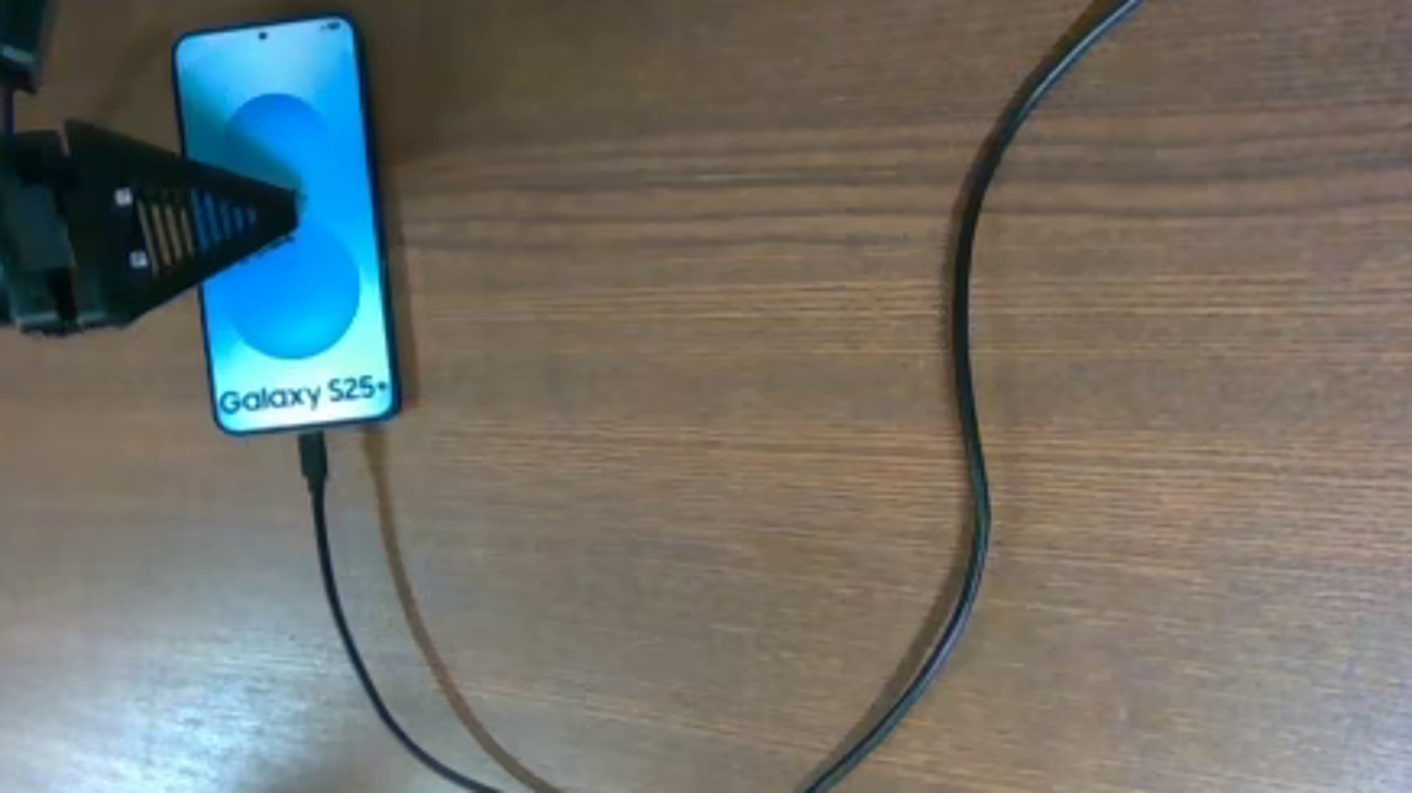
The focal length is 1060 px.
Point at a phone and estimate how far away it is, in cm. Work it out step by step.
Position in the image: (296, 315)
Endpoints: (263, 26), (310, 424)
Apparent span = √((310 - 263)² + (424 - 26)²) = 401 px
True span ≈ 15.7 cm
Depth = focal length × true span / apparent span = 1060 × 15.7 / 401 = 41.5 cm
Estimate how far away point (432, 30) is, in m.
0.402
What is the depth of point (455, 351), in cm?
41.1
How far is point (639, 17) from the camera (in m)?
0.367
